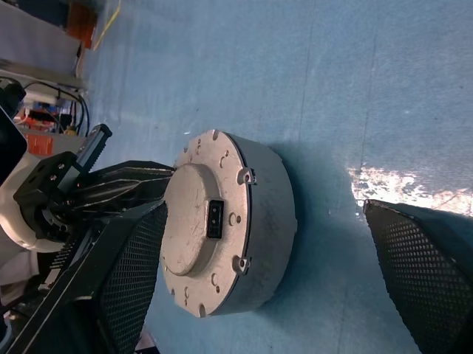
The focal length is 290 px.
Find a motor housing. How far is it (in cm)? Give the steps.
Location: (270, 221)
Edges: (223, 314), (236, 136)
Span in the image = sqrt((236 - 223)^2 + (314 - 136)^2) = 178 px
Real span ≈ 8.4 cm
Depth = focal length * real span / span in the image = 290 * 8.4 / 178 = 13.7 cm
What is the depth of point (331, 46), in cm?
13.9
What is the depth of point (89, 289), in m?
0.057
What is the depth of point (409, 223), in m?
0.076
